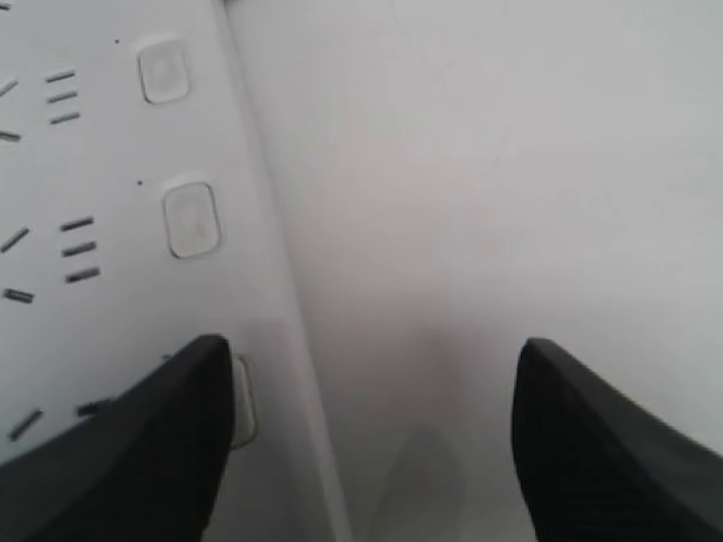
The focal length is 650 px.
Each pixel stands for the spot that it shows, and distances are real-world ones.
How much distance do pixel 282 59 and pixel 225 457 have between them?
122mm

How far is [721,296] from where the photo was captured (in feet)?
0.52

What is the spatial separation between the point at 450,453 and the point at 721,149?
4.12 inches

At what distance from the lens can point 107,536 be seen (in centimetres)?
6.9

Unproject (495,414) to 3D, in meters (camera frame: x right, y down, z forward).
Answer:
(0.031, 0.033, 0.153)

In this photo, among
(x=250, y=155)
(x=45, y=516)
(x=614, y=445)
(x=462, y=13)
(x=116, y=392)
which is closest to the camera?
(x=45, y=516)

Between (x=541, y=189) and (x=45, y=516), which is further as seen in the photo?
(x=541, y=189)

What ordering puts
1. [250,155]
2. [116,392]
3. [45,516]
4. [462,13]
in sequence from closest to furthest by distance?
[45,516], [116,392], [250,155], [462,13]

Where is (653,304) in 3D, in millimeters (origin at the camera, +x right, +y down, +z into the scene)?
(70, 8, 159)

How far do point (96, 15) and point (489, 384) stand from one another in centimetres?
13.7

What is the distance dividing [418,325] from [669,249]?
6.4 cm

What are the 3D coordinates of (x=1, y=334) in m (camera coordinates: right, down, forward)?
(-0.076, 0.013, 0.142)

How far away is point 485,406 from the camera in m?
0.15

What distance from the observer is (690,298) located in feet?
0.52

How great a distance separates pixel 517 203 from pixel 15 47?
13.6 centimetres

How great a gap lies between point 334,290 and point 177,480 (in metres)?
0.08

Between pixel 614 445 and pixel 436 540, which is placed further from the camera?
pixel 436 540

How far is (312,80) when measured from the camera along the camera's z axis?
0.19 meters

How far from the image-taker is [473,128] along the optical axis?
18.0 cm

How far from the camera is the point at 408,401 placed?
157 mm

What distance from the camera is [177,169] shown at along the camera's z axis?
15.2cm

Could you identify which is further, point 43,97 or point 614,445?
point 43,97

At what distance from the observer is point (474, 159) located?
177mm
